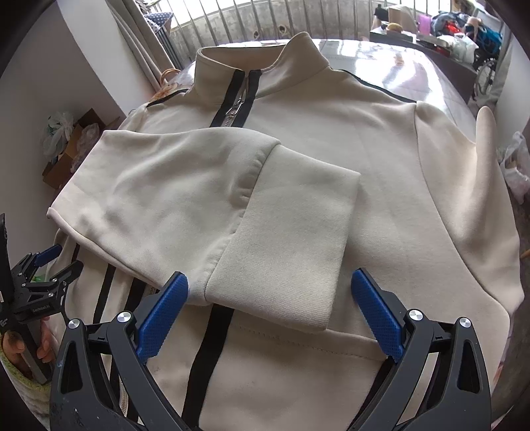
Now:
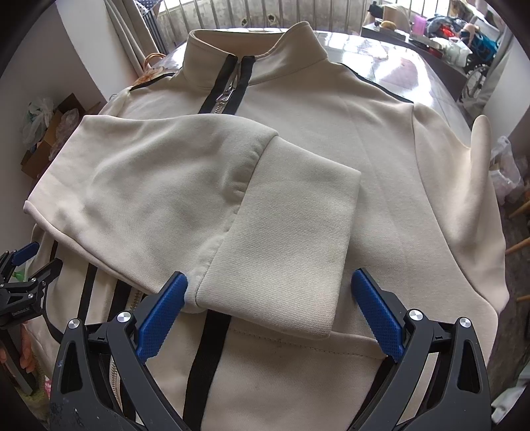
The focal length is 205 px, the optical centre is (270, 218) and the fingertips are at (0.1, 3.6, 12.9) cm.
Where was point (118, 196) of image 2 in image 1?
[136, 204]
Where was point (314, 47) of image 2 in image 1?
[315, 57]
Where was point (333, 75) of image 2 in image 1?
[335, 82]
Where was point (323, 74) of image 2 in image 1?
[325, 82]
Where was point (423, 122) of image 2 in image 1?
[427, 121]
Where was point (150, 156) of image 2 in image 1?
[166, 167]
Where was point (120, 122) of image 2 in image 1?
[138, 137]
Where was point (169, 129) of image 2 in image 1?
[182, 143]
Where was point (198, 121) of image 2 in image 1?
[208, 134]
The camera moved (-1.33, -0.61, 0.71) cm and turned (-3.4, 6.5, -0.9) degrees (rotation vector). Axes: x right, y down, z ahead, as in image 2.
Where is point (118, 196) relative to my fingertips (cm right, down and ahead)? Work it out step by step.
Match in image 1: (136, 204)
Lens distortion: too large to triangulate
Depth by eye ≈ 13.4 cm
Right of the camera ≈ -12.5 cm
Down from the camera ≈ -1.8 cm
From the fingertips = (right, down, depth) − fingertips = (-12.5, -1.8, 13.4) − (0.1, 3.6, 12.9) = (-12.6, -5.4, 0.5) cm
Between the fingers? no
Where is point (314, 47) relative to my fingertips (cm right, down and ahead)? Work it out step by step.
Match in image 1: (315, 57)
Lens distortion: noticeable, but triangulation still works here
Corrected for the turn = (315, 57) rotated by (3.4, -6.5, 0.9) degrees = (295, 40)
Parallax in x = 295 − 314 = -19 px
Pixels from centre = 295 − 270 = 25 px
Depth = (focal length × move right − pixels from centre × move ahead) ÷ parallax = (205 × (-1.33) − 25 × 0.71) ÷ (-19) = (-272.65 − 17.75) ÷ (-19) = -290.4 ÷ (-19) = 15.3 cm
Right of the camera ≈ 4.7 cm
Down from the camera ≈ -17.7 cm
From the fingertips = (right, down, depth) − fingertips = (4.7, -17.7, 15.3) − (0.1, 3.6, 12.9) = (4.6, -21.3, 2.4) cm
Between the fingers? no
